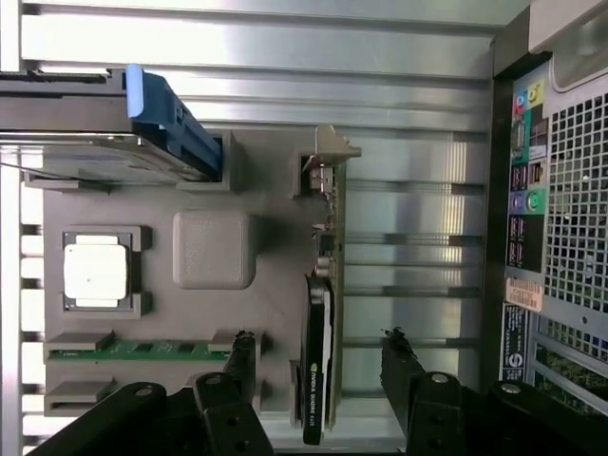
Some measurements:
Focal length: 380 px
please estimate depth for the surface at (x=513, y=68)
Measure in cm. Approx. 24.6 cm
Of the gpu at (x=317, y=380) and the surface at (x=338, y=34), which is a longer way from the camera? The surface at (x=338, y=34)
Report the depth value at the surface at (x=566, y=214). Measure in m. Approx. 0.210 m
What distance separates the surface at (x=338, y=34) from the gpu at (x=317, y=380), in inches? Approx. 9.4 in
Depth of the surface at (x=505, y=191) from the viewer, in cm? Approx. 26.6 cm
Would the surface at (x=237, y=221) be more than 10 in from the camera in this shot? No
